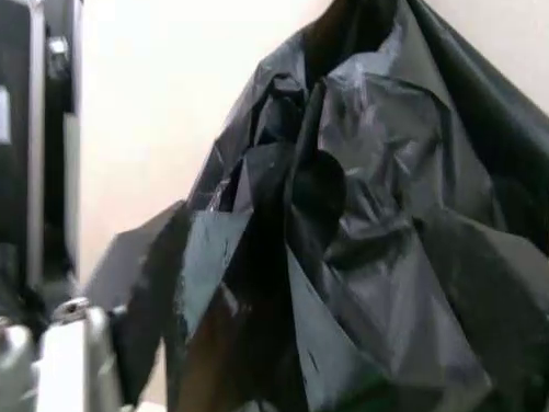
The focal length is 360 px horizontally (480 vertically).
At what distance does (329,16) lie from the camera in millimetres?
342

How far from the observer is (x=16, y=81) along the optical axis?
3.302 feet

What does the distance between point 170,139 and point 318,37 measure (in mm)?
290

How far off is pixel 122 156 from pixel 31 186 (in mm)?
632

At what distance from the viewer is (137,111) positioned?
0.597 meters

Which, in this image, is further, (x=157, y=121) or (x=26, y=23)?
(x=26, y=23)

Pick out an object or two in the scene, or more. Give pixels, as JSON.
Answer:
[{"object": "garbage bag", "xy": [384, 237]}]

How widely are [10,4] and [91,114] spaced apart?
56.2 cm

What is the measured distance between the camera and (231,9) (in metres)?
0.470

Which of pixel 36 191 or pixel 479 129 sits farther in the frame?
pixel 36 191

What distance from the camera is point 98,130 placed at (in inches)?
26.48

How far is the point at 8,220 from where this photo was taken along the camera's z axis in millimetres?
1020

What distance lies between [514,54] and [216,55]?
0.343 meters

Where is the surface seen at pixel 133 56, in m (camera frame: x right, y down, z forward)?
(-0.240, -0.190, 0.601)

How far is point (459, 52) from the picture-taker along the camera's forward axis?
28.3 cm

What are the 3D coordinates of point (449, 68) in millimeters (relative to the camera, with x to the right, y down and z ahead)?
(139, -82, 285)

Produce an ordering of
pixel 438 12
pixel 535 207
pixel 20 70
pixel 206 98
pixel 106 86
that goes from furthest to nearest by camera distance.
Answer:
1. pixel 20 70
2. pixel 106 86
3. pixel 206 98
4. pixel 438 12
5. pixel 535 207

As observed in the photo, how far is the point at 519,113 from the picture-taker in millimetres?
256
